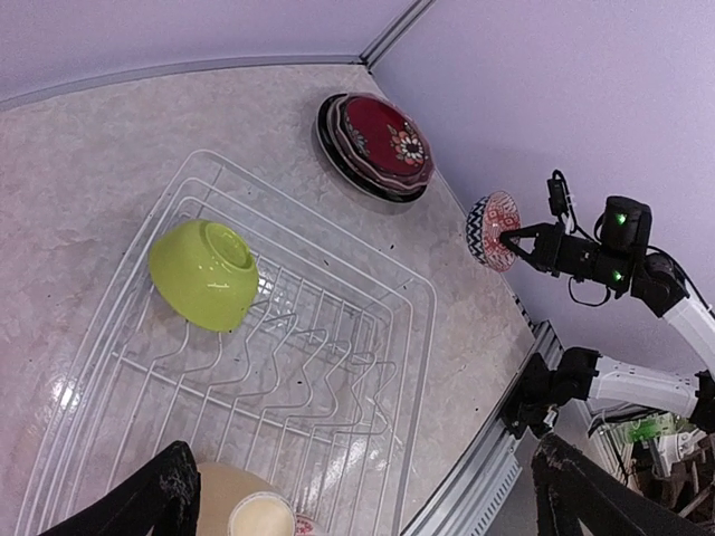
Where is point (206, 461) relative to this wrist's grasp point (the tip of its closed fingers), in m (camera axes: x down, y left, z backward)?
(0.140, 0.152, -0.244)

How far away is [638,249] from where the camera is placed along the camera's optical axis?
437 millimetres

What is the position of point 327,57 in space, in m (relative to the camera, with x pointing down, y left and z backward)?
(-0.439, 0.065, -0.742)

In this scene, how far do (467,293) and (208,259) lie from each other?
0.49m

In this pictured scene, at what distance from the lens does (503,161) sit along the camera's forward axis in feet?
2.48

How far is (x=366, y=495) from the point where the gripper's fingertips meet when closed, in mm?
396

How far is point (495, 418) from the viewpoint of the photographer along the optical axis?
0.60m

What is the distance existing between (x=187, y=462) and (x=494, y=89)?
804mm

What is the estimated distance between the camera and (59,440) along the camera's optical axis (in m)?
0.26

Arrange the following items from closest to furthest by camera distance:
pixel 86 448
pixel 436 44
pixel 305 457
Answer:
pixel 86 448 → pixel 305 457 → pixel 436 44

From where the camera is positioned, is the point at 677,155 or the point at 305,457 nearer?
the point at 305,457

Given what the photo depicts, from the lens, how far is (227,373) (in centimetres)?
38.9

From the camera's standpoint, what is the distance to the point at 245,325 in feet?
1.38

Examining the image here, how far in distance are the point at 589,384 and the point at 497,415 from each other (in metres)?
0.16

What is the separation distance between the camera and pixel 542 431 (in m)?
0.66

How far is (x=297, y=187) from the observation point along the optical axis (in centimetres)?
54.4

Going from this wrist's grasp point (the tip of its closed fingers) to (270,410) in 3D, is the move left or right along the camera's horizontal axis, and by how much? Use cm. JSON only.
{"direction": "left", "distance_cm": 9.6}

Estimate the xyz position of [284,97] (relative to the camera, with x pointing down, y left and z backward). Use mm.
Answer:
(-280, 122, -599)

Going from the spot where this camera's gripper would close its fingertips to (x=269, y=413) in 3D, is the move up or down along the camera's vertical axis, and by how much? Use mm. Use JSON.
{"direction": "down", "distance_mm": 105}

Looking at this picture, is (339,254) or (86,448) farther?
(339,254)

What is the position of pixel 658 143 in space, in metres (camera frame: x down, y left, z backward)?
(-0.224, -0.536, -0.540)

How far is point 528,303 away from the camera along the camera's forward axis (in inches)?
33.45

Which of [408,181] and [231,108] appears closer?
[231,108]

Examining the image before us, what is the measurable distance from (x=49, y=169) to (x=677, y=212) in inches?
37.87

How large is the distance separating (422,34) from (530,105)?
28.2 cm

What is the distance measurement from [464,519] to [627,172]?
2.147 feet

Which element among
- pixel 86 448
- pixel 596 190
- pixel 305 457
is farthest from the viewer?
pixel 596 190
